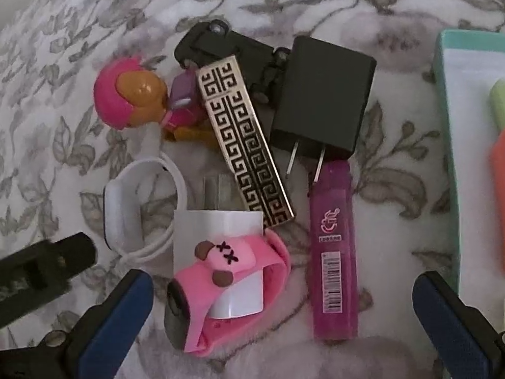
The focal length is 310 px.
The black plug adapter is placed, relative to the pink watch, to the right in this shot.
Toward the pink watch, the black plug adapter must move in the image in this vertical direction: down.
